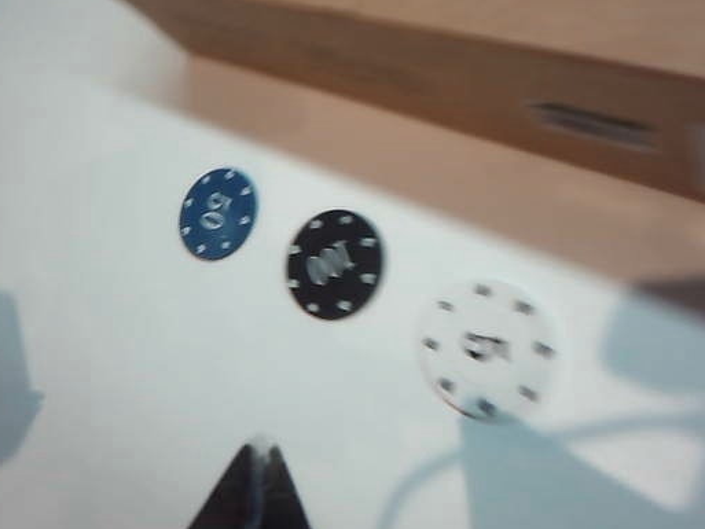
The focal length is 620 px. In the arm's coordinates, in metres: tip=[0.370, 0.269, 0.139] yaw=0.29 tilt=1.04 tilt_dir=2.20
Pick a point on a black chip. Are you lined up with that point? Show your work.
Black chip: pixel (336, 264)
Spot straight below the gripper: (466, 461)
Error right in the image ≈ -0.041 m
Error up in the image ≈ 0.061 m
Image right, in the arm's axes = (cos(yaw), sin(yaw)) = (cos(0.29), sin(0.29)) = (0.958, 0.286)
Image up, in the arm's axes = (-sin(yaw), cos(yaw)) = (-0.286, 0.958)
Move = error right · image right + error up · image up = -0.041 · (0.958, 0.286) + 0.061 · (-0.286, 0.958) = (-0.057, 0.047) m
Target = tip + move = (0.370, 0.269) + (-0.057, 0.047) = (0.313, 0.316) m
Length of the move = √((-0.057)² + 0.047²) = 0.074 m
Lined up (within 0.02 m)? 0.074 ≥ 0.02, so no
